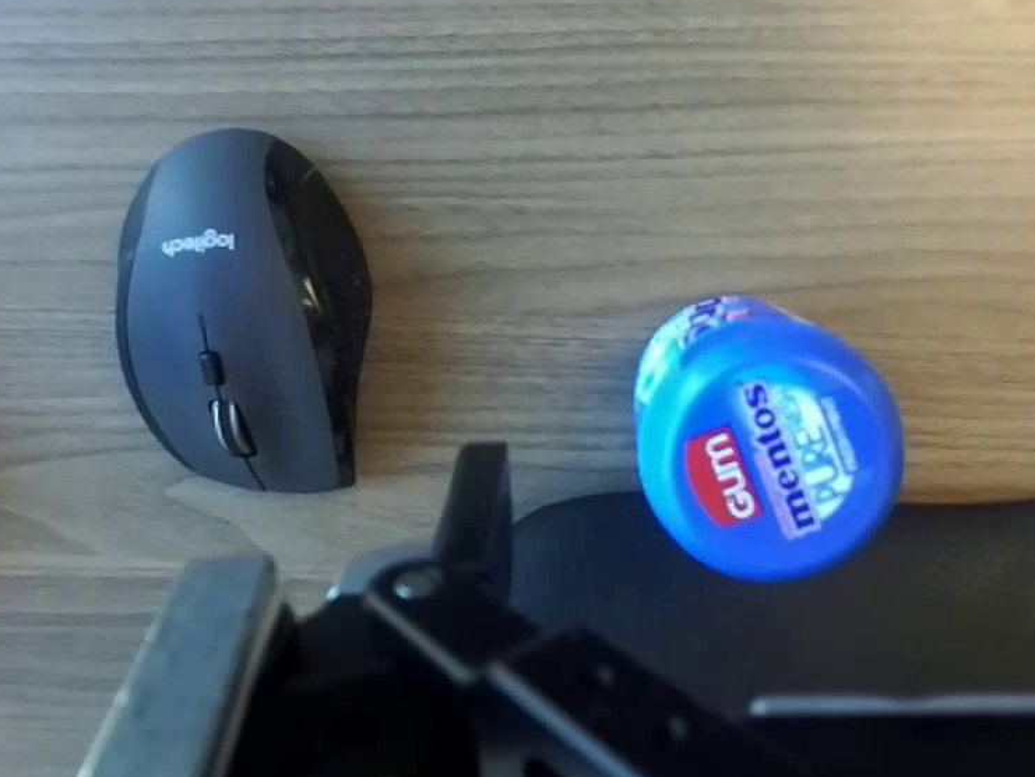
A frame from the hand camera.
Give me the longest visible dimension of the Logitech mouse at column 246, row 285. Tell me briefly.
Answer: I'd say 4.1 in.
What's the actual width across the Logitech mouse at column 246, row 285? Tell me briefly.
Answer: Best guess: 2.7 in.
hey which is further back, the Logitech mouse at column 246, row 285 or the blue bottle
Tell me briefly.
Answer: The Logitech mouse is the farther one.
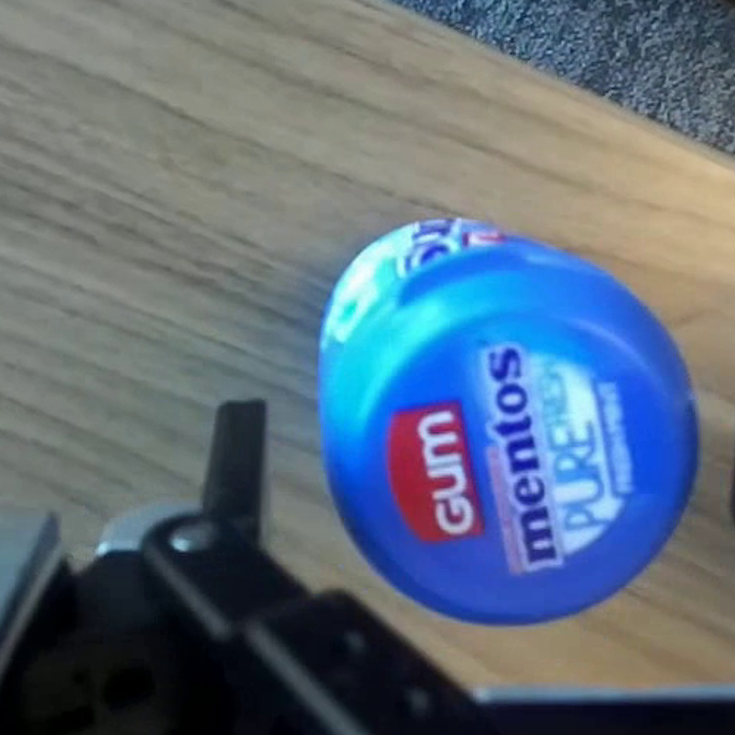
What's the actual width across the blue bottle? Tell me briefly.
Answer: Best guess: 2.0 in.
